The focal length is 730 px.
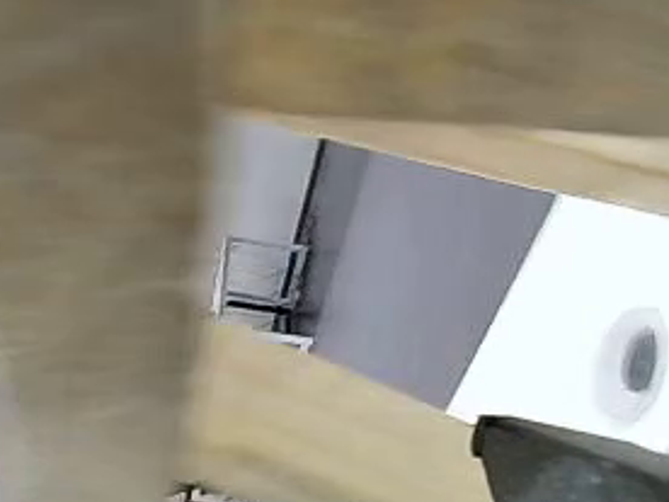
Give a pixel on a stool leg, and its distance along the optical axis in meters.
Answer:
(56, 248), 0.067 meters

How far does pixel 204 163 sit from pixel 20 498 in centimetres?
6.1

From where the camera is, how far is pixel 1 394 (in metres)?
0.079

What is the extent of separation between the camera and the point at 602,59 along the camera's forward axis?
0.262 feet

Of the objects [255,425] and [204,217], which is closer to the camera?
[204,217]

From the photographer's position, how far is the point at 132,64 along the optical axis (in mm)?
57

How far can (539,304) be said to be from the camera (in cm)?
47.5

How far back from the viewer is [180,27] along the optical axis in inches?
2.17

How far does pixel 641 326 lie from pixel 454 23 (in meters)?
0.328

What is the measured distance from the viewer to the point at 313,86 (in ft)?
0.263

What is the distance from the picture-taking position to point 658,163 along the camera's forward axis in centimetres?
28.5

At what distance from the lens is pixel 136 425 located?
0.085m

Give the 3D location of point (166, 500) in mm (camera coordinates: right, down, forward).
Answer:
(-23, 34, 96)

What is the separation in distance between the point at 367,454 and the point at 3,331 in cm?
9.3

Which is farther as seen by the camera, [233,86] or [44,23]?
[233,86]

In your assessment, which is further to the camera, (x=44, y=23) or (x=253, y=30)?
(x=253, y=30)

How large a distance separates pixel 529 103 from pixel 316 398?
87 mm

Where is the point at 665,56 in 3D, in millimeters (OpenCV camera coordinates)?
(29, -17, 80)
